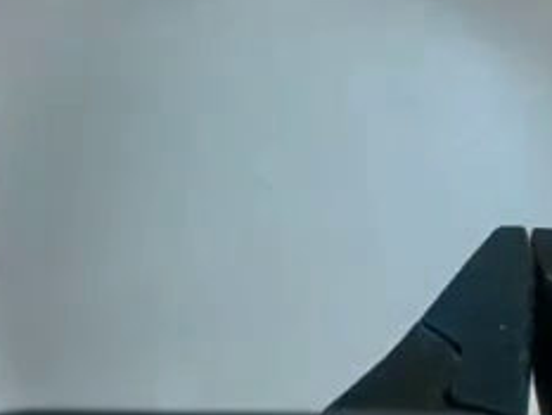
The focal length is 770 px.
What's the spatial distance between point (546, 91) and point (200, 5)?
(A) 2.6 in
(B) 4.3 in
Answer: B
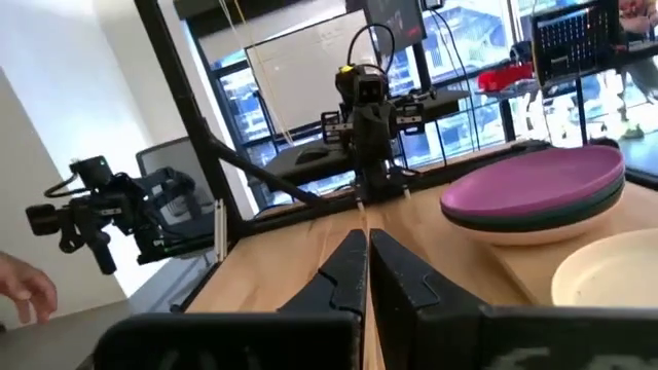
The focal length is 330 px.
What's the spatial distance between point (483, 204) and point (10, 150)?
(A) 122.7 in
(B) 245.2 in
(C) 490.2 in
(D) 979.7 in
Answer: A
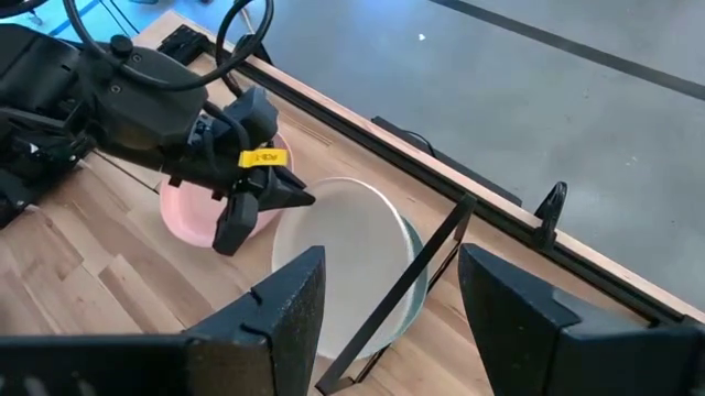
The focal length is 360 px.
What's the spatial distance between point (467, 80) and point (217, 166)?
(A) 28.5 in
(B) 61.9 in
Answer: B
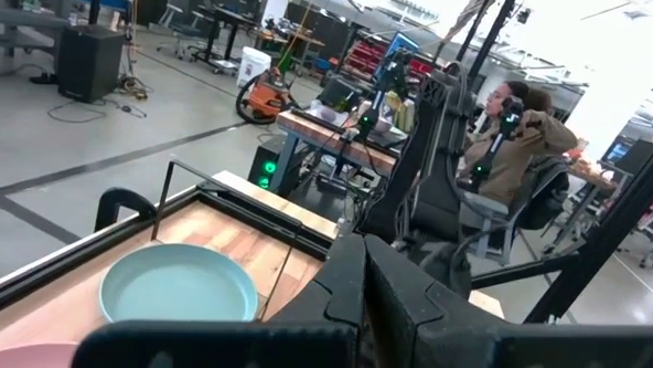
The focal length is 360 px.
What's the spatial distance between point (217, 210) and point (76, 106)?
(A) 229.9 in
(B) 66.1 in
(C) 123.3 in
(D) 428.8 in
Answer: C
